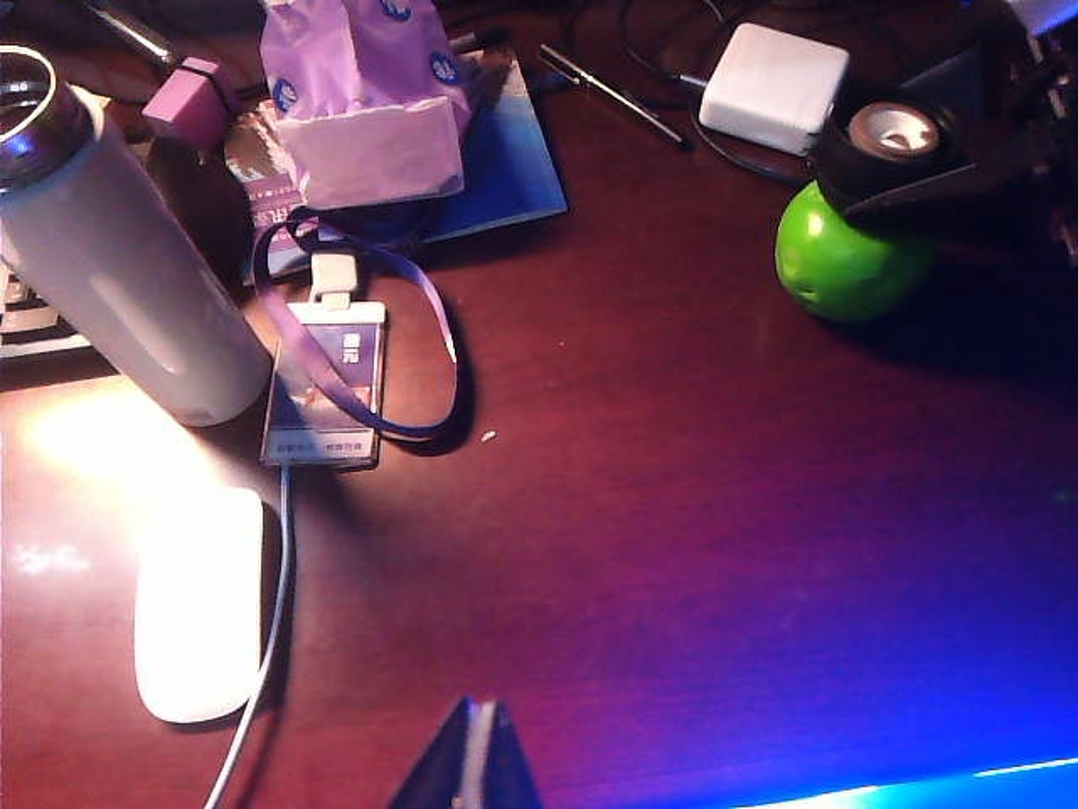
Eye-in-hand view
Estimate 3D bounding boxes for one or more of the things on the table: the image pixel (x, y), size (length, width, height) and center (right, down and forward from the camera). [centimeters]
white computer mouse: [197, 607], [11.0, 5.7, 1.6], [-16.3, 9.6, 37.9] cm

